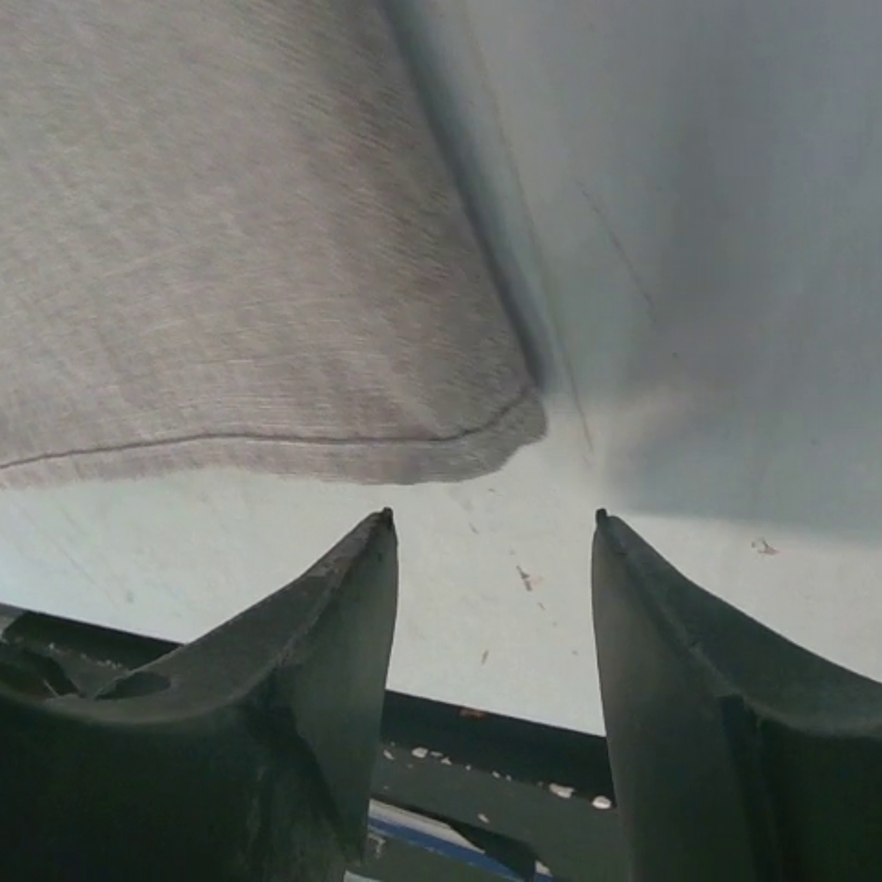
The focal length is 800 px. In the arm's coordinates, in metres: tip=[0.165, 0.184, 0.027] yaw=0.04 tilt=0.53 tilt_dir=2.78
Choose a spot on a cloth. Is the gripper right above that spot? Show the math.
Cloth: pixel (107, 201)
Where the gripper would land: (538, 470)
Error right in the picture ≈ -0.106 m
Error up in the picture ≈ 0.037 m
Picture right, in the arm's axes = (cos(yaw), sin(yaw)) = (cos(0.04), sin(0.04)) = (0.999, 0.040)
Picture up, in the arm's axes = (-sin(yaw), cos(yaw)) = (-0.040, 0.999)
Move = error right · picture right + error up · picture up = -0.106 · (0.999, 0.040) + 0.037 · (-0.040, 0.999) = (-0.107, 0.033) m
New position = tip + move = (0.165, 0.184) + (-0.107, 0.033) = (0.058, 0.217) m
Length of the move = √((-0.107)² + 0.033²) = 0.112 m
Lined up (within 0.02 m)? 0.112 ≥ 0.02, so no
